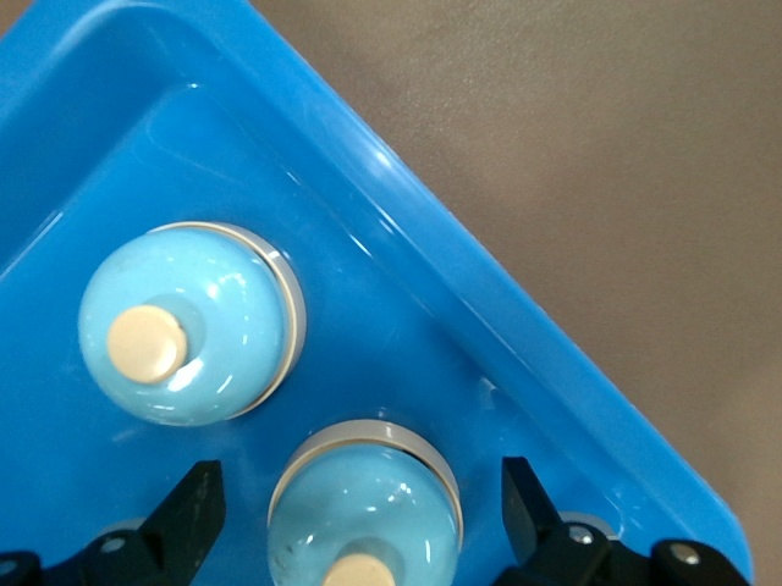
(1) Is the tray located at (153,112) at a distance of less than 20cm from the tips of the gripper fingers? Answer yes or no.
Solution: Yes
